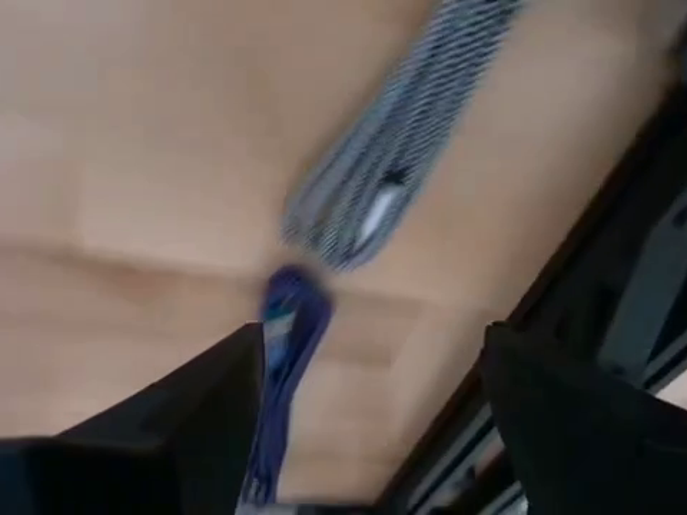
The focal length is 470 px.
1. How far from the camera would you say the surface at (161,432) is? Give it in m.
about 0.060 m
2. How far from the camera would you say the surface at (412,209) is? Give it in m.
about 0.158 m
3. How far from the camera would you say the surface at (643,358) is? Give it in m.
about 0.156 m
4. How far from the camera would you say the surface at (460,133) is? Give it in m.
about 0.141 m
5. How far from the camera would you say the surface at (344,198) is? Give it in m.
about 0.147 m
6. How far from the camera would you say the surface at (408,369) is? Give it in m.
about 0.219 m
